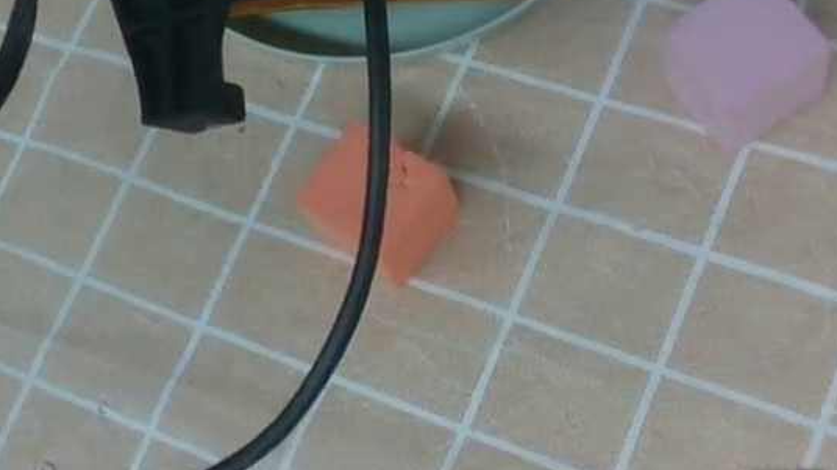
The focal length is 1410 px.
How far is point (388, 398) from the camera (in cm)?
45.3
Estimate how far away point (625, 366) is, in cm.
43.6
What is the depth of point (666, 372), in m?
0.432
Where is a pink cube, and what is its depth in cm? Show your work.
Location: (742, 47)
Endpoints: (683, 102), (807, 19)
Size in pixels = √((807 - 683)² + (102 - 19)²) = 149 px
Real size ≈ 4.3 cm
Depth = focal length · real size / size in pixels = 1410 · 4.3 / 149 = 40.7 cm
